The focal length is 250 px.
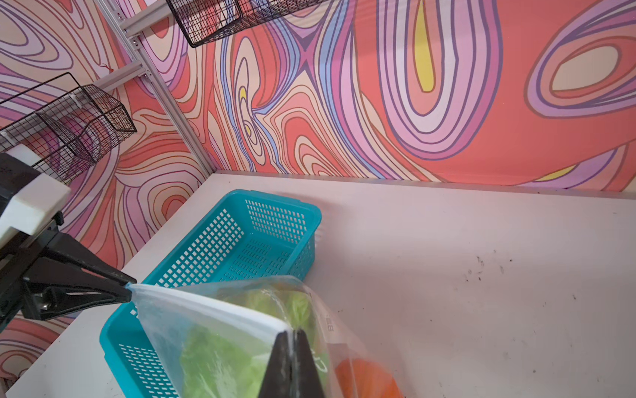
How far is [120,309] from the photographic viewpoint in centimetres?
39.7

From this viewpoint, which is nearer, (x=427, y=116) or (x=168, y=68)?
(x=427, y=116)

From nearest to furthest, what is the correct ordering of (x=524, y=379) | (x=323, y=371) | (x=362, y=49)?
1. (x=323, y=371)
2. (x=524, y=379)
3. (x=362, y=49)

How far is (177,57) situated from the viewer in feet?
2.218

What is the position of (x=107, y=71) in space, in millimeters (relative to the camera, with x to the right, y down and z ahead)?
(-585, -331, 639)

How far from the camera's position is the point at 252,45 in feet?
1.868

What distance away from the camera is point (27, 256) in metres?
0.187

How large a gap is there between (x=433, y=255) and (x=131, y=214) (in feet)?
2.656

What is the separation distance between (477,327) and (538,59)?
14.43 inches

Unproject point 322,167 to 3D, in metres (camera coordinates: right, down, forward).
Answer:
(0.007, -0.081, 0.706)

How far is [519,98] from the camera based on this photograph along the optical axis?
1.436 ft

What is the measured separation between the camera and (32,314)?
0.203 metres

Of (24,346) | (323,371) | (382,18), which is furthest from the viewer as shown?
(24,346)

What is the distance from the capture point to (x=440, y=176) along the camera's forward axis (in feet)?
1.893

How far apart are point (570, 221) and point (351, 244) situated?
334mm

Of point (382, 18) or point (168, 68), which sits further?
point (168, 68)

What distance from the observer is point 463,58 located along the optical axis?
1.424ft

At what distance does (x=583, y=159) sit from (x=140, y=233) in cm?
104.3

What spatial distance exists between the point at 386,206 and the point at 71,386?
0.709 meters

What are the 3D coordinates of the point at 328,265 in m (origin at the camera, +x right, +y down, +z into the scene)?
(0.018, 0.120, 0.484)

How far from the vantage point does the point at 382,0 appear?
16.86 inches

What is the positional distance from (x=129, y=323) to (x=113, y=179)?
0.450 metres

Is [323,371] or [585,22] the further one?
[585,22]
